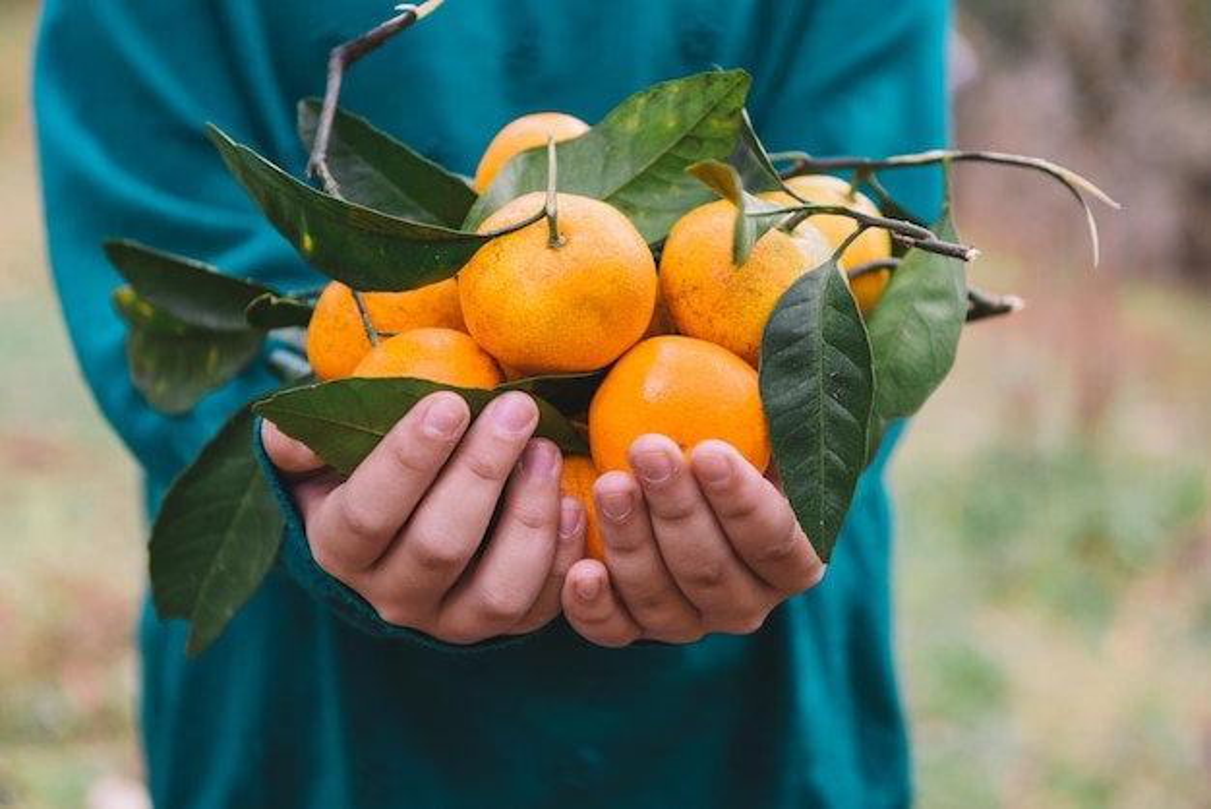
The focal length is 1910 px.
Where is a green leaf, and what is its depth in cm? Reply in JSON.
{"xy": [378, 413], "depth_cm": 54.9}
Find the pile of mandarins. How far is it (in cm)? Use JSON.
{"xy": [604, 310], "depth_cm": 54.3}
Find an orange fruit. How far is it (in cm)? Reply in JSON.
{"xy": [560, 287], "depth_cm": 53.8}
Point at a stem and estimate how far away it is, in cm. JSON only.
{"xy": [958, 157], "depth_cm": 59.6}
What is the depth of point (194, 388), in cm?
68.2
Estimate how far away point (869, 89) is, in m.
0.784
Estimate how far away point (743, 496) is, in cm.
54.9
